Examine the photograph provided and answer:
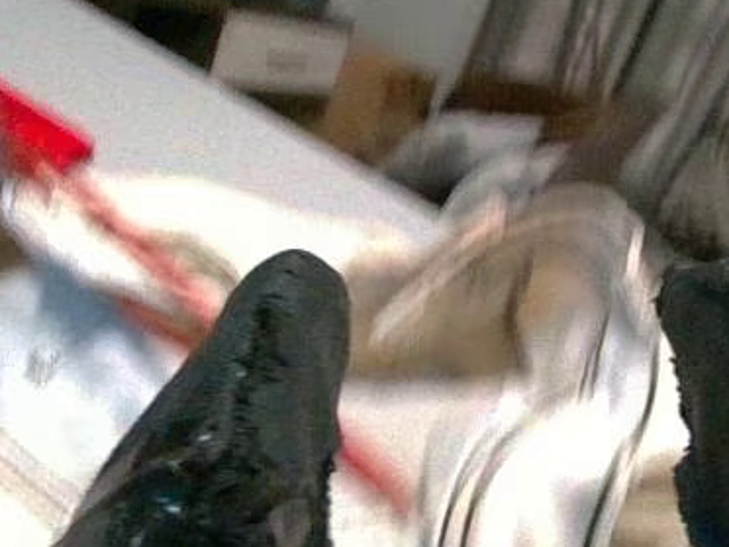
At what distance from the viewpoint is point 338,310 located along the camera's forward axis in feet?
0.29

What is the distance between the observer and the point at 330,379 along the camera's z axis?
0.09 metres

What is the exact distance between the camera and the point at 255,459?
0.220ft

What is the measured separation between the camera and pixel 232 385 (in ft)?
0.23

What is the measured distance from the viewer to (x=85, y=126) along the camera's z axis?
2.573 feet

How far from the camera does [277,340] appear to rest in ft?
0.25

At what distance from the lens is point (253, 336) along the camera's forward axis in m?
0.08
